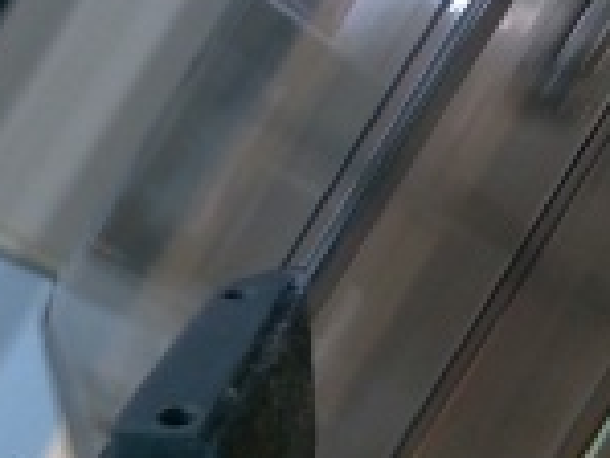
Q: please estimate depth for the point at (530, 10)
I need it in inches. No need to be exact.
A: That's 5 in.
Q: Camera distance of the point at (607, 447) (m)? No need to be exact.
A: Close to 0.16 m.
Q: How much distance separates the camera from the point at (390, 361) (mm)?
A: About 145 mm.
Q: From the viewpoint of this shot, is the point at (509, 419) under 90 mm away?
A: no
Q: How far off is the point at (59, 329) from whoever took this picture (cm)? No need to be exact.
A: Roughly 23 cm from the viewpoint.
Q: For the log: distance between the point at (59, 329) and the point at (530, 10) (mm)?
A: About 149 mm, straight-line.
